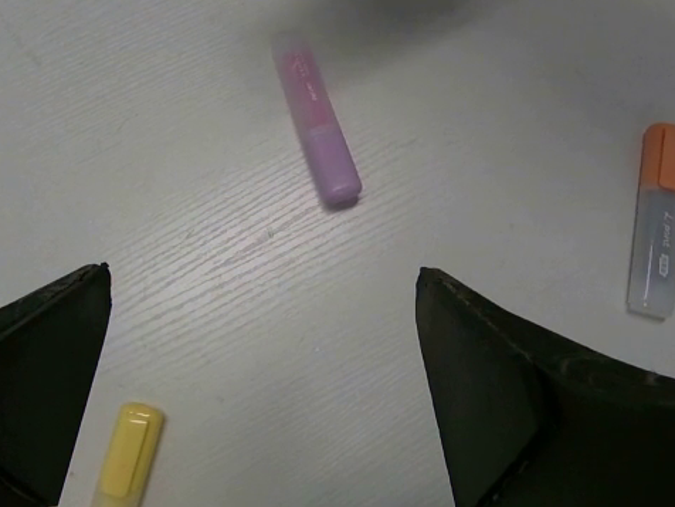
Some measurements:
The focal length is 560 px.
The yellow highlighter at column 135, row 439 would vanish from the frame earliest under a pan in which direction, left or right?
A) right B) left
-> A) right
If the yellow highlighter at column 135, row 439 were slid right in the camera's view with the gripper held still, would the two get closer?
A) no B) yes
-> B) yes
